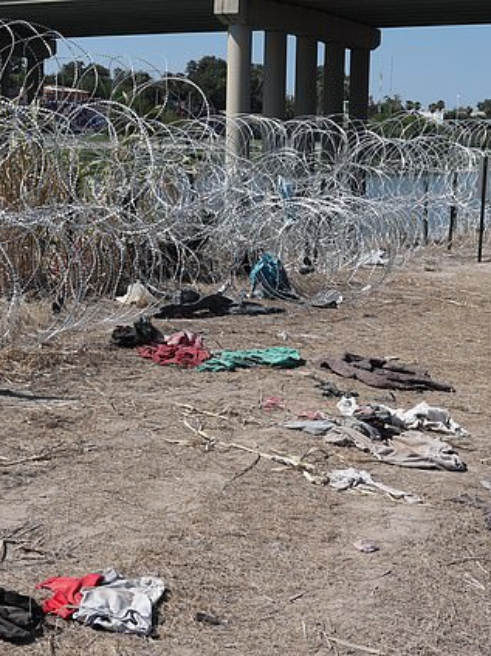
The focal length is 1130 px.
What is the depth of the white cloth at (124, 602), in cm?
412.9
